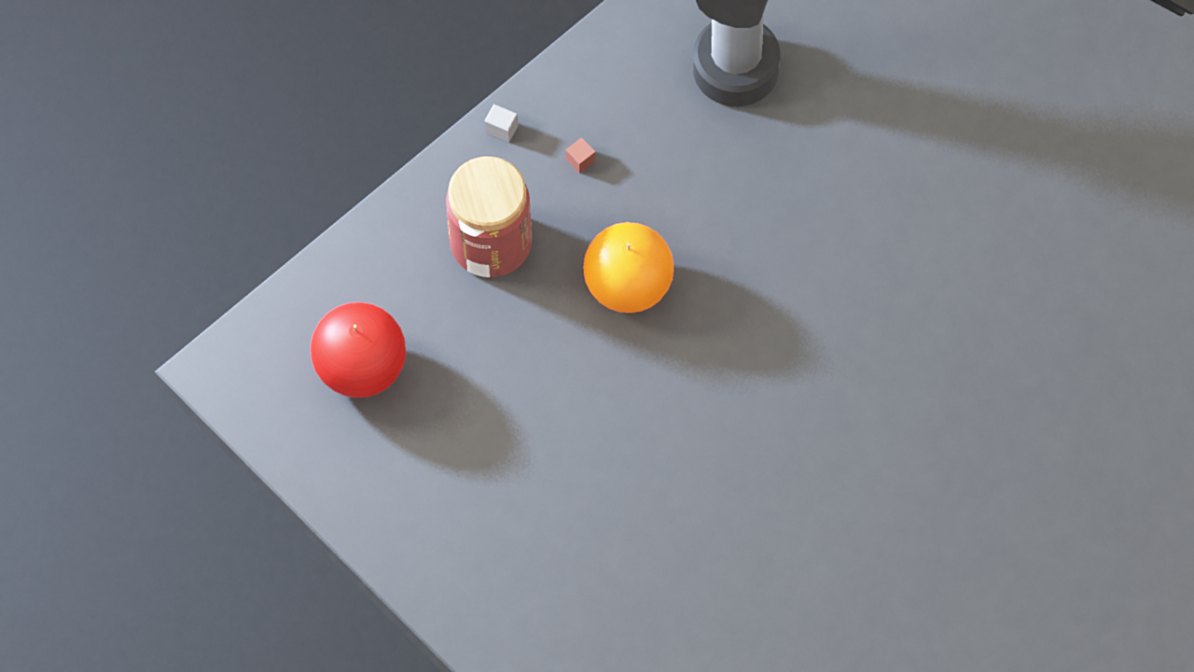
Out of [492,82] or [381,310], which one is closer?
[381,310]

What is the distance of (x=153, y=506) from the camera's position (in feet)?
14.919

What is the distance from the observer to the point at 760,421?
153.06 inches

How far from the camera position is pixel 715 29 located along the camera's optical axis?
394.4 cm

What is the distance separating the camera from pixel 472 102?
4.741 metres

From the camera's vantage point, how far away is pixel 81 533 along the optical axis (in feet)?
14.881

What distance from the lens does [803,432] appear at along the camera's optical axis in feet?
12.739

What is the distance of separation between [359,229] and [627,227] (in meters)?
0.246

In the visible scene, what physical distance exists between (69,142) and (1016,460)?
128.7 centimetres

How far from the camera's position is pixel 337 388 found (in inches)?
152.08

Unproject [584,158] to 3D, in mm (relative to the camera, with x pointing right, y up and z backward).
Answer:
(-11, 156, -3977)

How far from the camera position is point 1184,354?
3911mm

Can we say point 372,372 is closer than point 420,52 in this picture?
Yes

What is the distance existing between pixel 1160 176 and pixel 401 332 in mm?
688

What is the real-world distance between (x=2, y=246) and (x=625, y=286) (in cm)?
102.3

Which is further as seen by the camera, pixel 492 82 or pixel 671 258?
pixel 492 82

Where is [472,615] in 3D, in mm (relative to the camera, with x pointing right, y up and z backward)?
(-105, -236, -3814)
